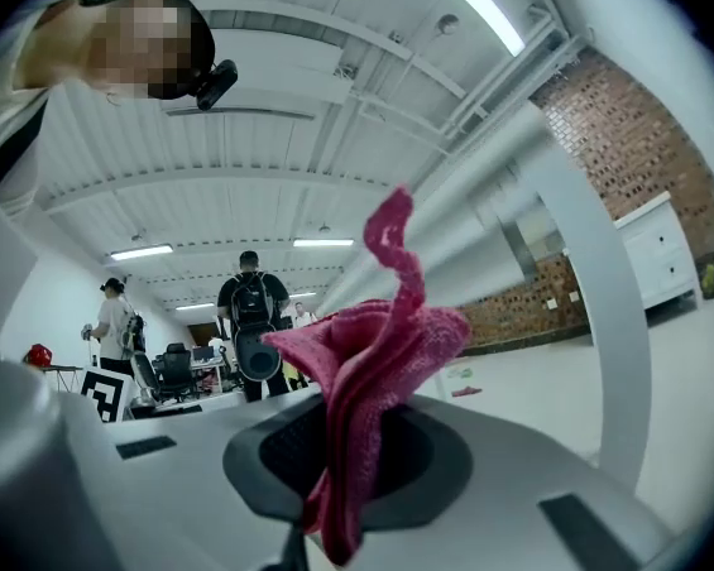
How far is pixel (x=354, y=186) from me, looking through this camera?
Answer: 2.64 m.
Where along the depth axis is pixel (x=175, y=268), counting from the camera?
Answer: 3.23 m.
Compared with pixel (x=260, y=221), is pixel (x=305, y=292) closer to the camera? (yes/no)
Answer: No.
